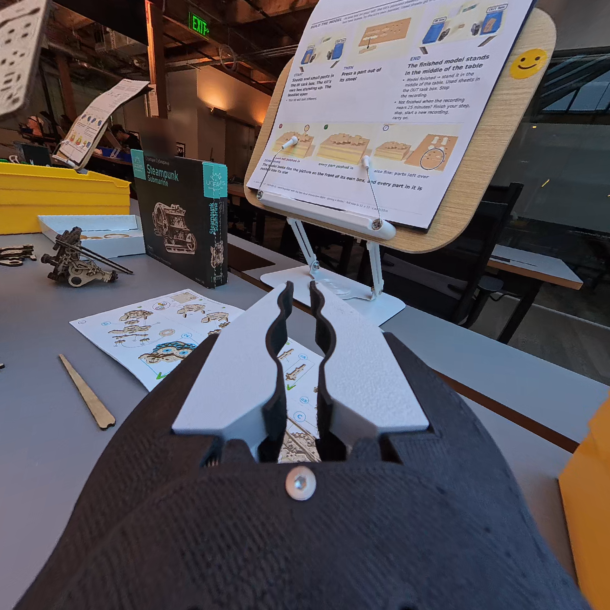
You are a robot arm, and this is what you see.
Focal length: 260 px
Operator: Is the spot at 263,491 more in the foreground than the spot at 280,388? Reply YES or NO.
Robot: YES
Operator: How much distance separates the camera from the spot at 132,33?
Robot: around 390.2 centimeters
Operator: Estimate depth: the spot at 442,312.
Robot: around 118.7 centimeters
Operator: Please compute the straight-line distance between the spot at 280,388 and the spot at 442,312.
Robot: around 128.5 centimeters
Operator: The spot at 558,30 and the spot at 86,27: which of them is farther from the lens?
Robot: the spot at 86,27
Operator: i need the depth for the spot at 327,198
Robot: around 32.4 centimeters
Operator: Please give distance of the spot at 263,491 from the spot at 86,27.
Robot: around 812.3 centimeters
